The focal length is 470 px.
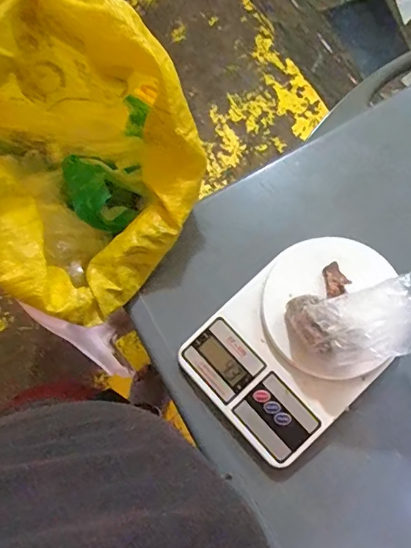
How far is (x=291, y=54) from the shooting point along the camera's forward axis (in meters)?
1.579

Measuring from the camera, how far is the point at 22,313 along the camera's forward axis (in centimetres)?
136.0

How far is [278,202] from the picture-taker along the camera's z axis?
53.9cm

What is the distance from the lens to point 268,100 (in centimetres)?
153.8

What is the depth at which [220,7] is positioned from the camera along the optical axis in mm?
1649

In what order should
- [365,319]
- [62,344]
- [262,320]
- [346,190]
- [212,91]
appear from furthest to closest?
[212,91] > [62,344] > [346,190] > [262,320] > [365,319]

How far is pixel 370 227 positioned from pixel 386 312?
17.5cm

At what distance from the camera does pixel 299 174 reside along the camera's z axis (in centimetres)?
53.7

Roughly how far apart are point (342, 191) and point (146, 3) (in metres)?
1.444

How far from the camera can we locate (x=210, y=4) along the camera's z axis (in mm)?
1642

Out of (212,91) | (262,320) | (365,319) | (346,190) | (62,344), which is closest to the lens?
(365,319)

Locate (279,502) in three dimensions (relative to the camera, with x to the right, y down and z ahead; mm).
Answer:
(71, 222, 447)

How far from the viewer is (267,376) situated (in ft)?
1.479

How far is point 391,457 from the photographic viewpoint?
0.459m

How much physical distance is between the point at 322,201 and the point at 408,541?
35.9 centimetres

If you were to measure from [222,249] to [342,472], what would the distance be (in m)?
0.266

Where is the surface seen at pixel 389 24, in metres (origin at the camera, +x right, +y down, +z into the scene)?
(0.673, -0.913, 1.717)

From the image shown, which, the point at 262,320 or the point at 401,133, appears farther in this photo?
the point at 401,133

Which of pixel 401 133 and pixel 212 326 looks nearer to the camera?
pixel 212 326

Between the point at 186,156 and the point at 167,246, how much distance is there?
91 millimetres

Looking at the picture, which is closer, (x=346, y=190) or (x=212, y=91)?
(x=346, y=190)

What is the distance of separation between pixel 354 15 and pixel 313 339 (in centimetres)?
172.9

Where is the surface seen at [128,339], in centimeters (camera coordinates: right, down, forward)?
(-21.5, 18.3, 130.8)
